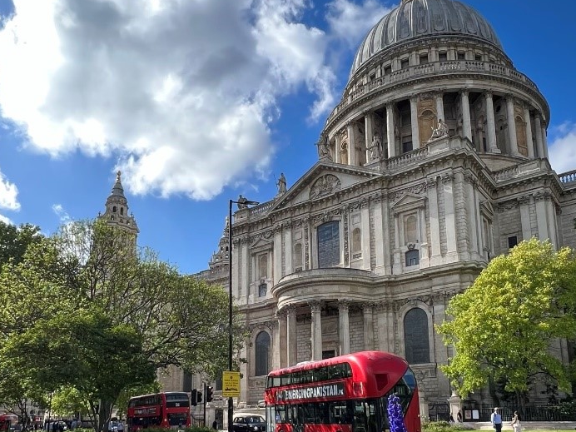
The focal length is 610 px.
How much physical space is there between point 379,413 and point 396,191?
93.2 feet

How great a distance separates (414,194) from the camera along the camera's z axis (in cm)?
4780

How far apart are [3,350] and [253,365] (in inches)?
1252

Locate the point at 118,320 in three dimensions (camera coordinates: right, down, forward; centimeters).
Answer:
(-810, 503, 2880)

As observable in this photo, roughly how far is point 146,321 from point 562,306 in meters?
23.6

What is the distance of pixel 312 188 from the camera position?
179 ft

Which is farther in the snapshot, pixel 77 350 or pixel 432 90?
pixel 432 90

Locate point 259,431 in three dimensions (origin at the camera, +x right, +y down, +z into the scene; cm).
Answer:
(-184, 1385, 3834)

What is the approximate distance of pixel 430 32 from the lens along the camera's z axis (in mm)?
68447

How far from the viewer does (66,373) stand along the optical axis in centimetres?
2397

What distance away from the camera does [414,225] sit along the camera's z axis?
156 ft

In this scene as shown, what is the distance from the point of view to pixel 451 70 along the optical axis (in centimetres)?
6080

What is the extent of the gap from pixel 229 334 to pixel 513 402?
66.0 ft

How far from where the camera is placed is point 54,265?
30210 millimetres

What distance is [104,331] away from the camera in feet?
81.7

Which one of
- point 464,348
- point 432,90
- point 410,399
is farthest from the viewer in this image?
point 432,90

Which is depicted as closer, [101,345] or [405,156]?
[101,345]

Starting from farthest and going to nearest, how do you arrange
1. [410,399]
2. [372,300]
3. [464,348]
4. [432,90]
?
[432,90] → [372,300] → [464,348] → [410,399]

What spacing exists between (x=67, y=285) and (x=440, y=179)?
28.4m

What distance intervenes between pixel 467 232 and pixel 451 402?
1278 cm

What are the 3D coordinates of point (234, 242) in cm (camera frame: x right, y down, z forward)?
(-543, 273, 6138)

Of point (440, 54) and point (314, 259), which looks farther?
point (440, 54)

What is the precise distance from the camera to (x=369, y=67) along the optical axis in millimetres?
70874
